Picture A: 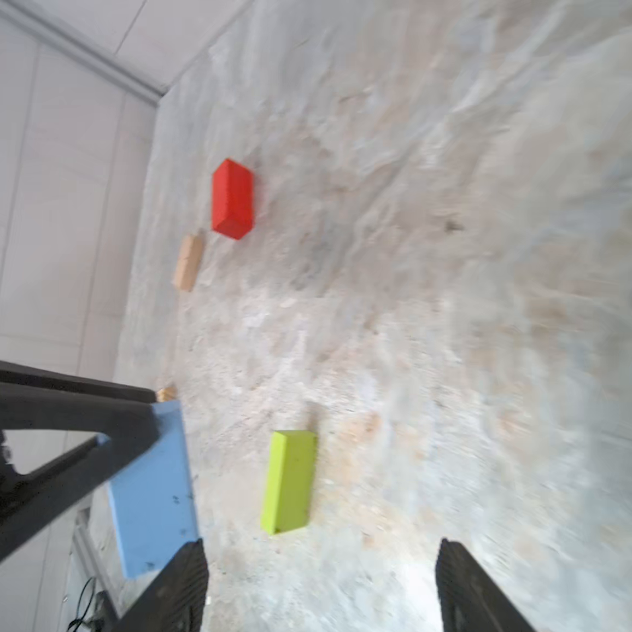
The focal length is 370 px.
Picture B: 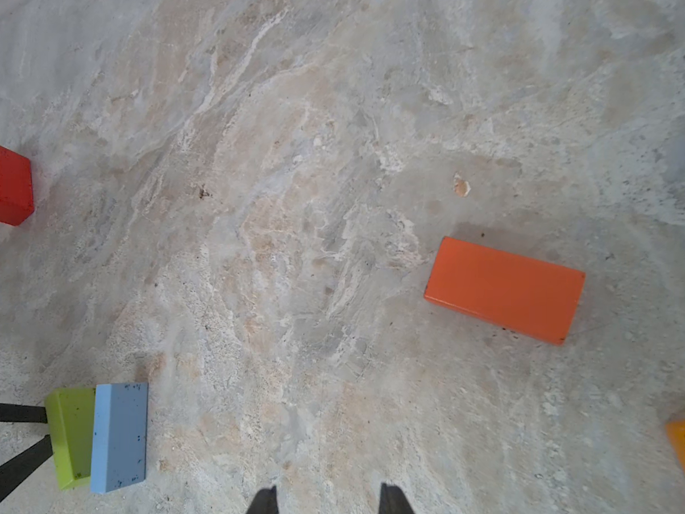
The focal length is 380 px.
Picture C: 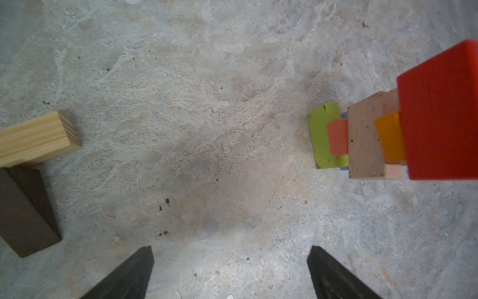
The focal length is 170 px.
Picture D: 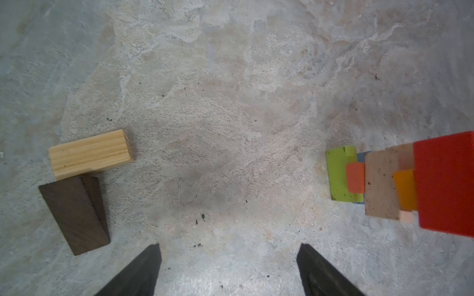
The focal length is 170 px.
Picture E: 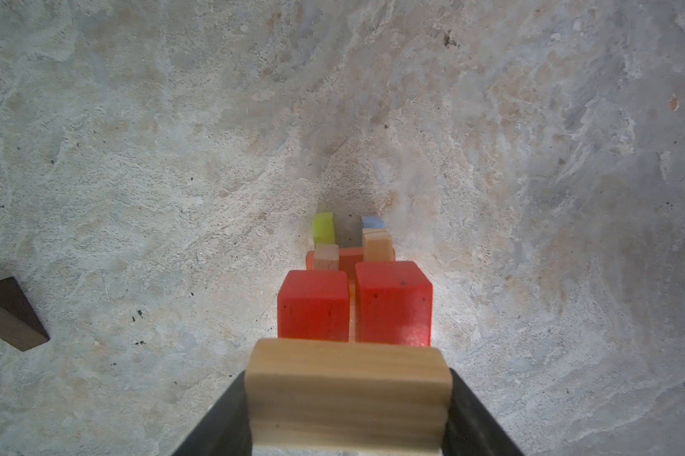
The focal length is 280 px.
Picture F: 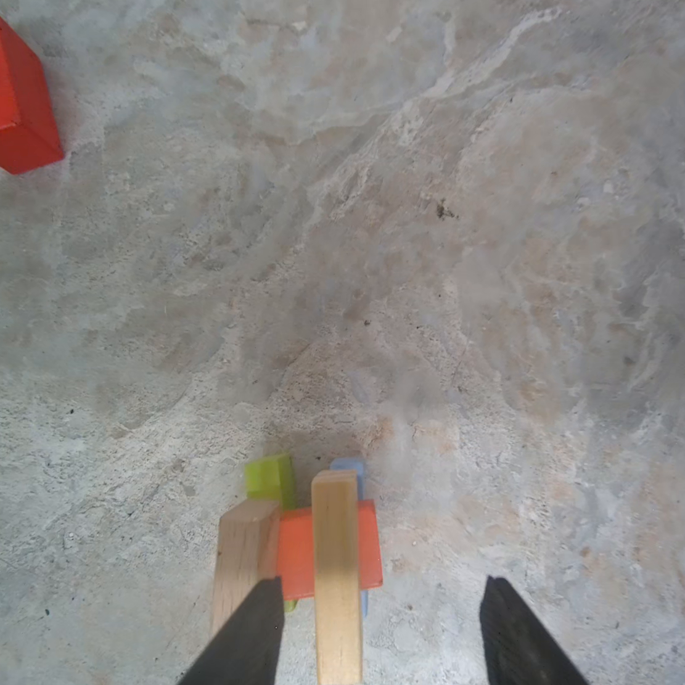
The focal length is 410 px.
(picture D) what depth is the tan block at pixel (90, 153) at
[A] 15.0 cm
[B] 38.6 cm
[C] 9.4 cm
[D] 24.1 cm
[A]
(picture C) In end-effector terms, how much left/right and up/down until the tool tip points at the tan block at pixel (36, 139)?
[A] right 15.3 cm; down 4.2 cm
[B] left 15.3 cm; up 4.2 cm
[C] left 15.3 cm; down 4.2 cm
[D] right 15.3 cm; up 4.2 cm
[B]
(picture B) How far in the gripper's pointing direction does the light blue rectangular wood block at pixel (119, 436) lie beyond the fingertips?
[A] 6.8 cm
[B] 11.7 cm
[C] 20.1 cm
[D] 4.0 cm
[B]
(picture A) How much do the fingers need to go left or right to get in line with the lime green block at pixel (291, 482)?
left 1.6 cm
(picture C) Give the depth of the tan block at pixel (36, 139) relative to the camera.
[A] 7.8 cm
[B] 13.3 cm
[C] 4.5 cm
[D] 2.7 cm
[B]
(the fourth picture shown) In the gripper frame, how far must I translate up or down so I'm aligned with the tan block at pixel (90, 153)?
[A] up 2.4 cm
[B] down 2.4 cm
[A]
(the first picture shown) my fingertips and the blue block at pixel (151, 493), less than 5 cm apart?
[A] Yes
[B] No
[B]
